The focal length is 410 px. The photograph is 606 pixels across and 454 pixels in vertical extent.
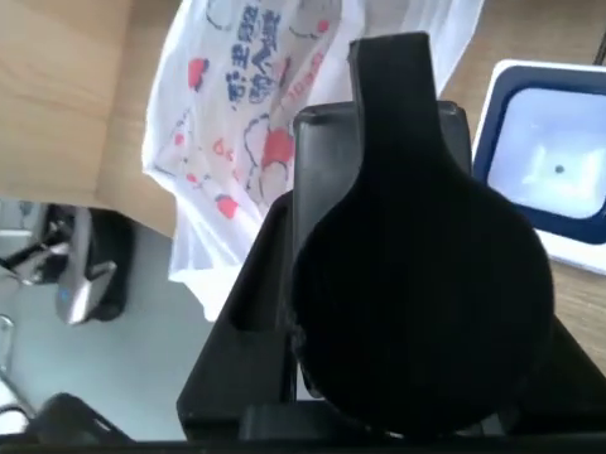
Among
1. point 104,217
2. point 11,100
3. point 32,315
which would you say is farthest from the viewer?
point 32,315

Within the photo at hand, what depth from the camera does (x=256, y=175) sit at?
39.4 cm

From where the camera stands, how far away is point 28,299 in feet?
7.75

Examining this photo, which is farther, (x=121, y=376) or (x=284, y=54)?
(x=121, y=376)

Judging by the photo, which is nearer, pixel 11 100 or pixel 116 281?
pixel 11 100

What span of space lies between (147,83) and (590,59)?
1.579ft

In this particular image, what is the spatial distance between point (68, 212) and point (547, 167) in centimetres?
188.0

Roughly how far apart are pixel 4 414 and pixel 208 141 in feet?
8.87

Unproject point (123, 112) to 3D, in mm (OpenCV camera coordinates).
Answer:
(-243, -155, 576)

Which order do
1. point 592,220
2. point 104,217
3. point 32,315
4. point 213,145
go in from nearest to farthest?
point 592,220
point 213,145
point 104,217
point 32,315

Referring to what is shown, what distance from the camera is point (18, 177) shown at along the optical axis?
562 millimetres

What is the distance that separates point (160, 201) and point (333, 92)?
0.27 metres

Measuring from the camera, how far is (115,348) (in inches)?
70.94

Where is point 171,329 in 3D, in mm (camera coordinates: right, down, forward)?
(-497, 391, 1604)

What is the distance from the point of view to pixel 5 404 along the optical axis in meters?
2.36

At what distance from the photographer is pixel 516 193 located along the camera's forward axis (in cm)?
26.4

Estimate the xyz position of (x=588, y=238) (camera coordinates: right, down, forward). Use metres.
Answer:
(0.171, 0.007, 0.236)

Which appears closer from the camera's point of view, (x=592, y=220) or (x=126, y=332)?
(x=592, y=220)

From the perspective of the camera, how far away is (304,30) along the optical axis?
0.39m

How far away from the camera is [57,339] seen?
2.12 metres

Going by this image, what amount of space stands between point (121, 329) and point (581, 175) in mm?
1866

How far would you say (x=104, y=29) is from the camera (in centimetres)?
57.7

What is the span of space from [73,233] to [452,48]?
178.0cm
